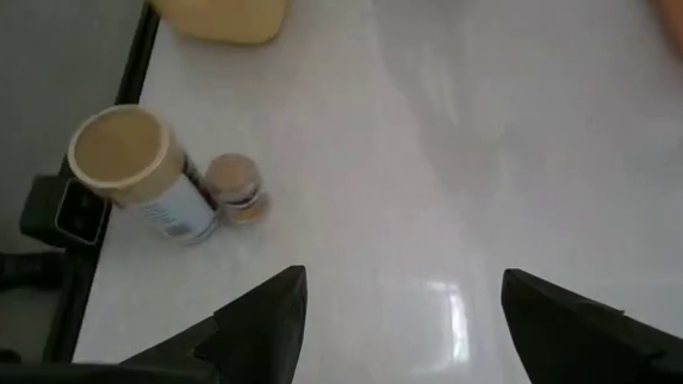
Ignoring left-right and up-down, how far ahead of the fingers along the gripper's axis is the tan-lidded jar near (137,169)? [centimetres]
13

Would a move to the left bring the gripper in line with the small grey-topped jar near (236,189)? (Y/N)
Y

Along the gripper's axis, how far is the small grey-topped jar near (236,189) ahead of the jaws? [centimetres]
17

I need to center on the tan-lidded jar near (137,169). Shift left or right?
left

